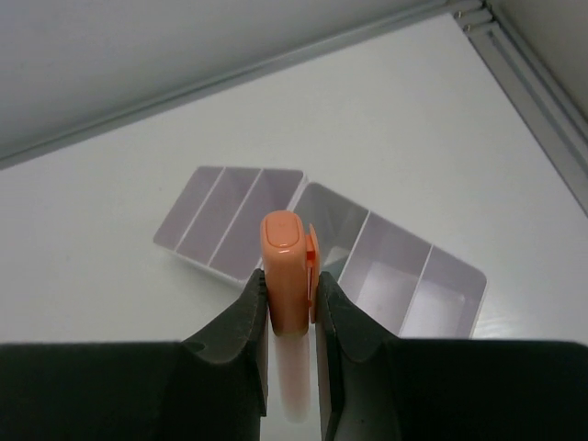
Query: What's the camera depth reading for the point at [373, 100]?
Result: ~448 millimeters
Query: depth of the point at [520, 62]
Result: ~444 millimeters
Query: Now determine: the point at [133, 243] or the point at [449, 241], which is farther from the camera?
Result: the point at [133, 243]
